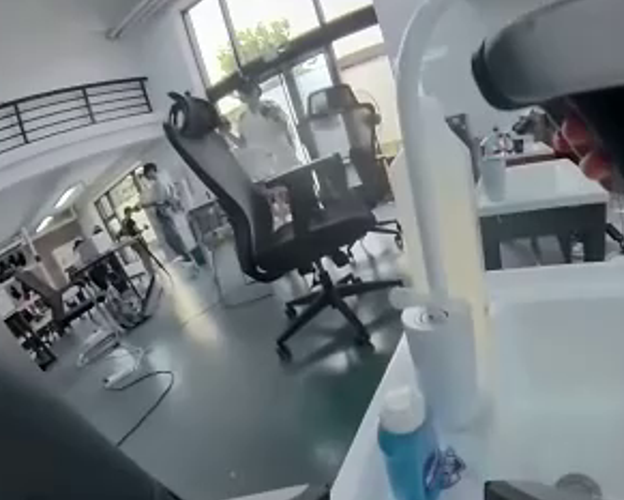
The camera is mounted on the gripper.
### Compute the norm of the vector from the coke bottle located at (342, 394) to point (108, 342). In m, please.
not in frame

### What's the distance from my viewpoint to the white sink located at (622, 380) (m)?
roughly 0.28 m

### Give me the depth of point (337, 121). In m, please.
roughly 2.18 m

